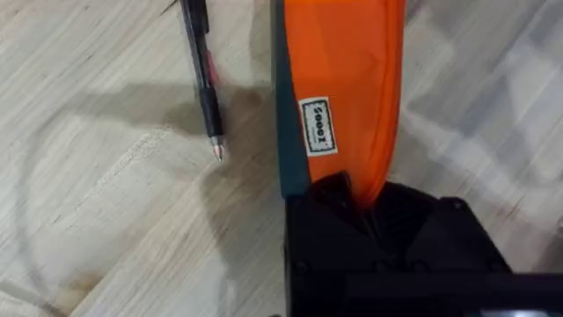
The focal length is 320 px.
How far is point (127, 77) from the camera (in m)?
0.22
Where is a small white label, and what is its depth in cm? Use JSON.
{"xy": [313, 106], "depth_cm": 19.4}
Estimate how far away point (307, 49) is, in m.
0.19
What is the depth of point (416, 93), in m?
0.27
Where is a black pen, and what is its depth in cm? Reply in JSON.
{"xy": [198, 47], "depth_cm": 22.0}
